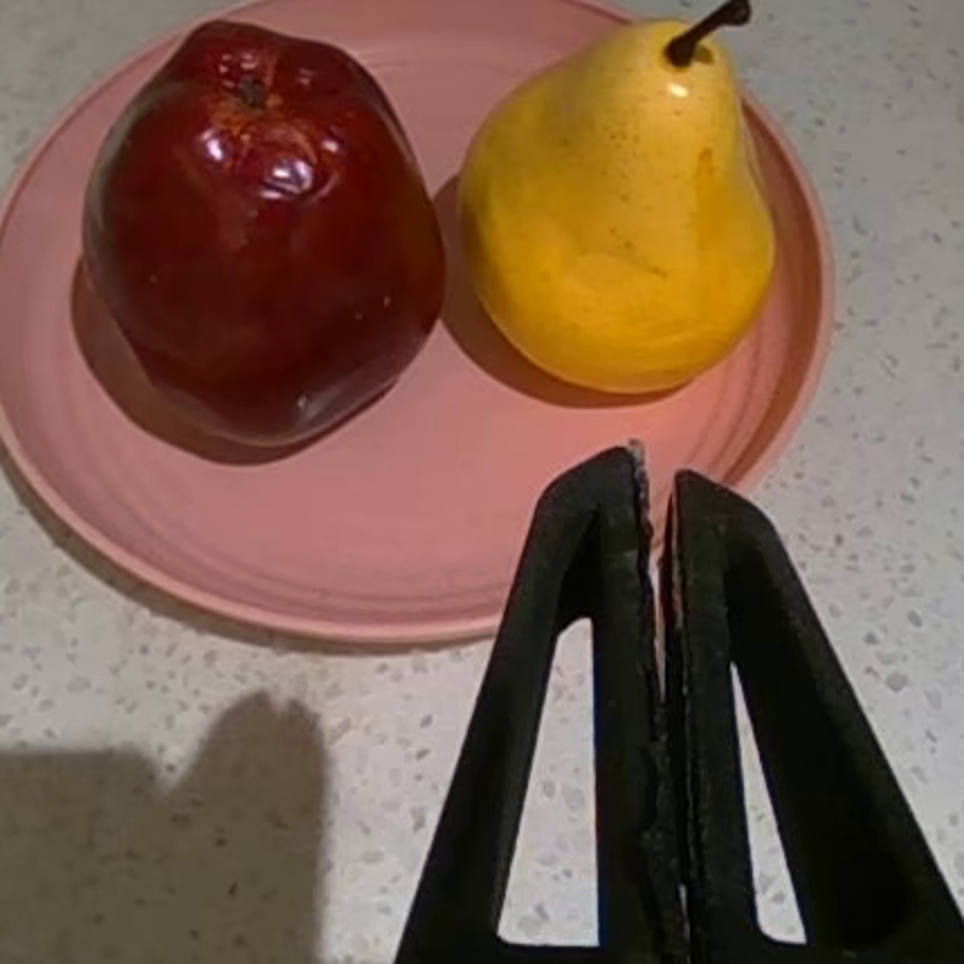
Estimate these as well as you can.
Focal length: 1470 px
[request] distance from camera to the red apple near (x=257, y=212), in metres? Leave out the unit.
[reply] 0.267
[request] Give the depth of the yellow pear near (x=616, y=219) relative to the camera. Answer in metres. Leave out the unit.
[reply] 0.287
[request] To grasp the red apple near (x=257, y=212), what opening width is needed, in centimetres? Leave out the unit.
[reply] 6.5
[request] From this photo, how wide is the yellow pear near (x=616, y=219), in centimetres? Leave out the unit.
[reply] 6.2
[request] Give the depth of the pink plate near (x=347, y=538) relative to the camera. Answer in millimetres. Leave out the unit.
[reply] 315
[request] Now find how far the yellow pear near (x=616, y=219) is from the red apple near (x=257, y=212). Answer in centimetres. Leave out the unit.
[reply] 7.0
